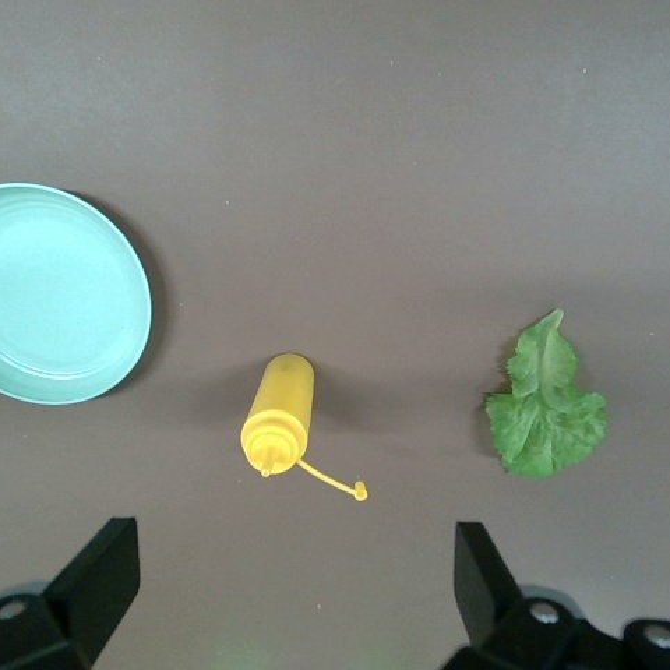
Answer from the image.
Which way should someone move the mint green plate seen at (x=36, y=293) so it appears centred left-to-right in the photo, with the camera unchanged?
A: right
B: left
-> A
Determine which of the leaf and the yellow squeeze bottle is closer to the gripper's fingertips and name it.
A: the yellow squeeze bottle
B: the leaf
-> A
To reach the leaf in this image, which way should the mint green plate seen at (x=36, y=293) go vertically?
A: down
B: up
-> A
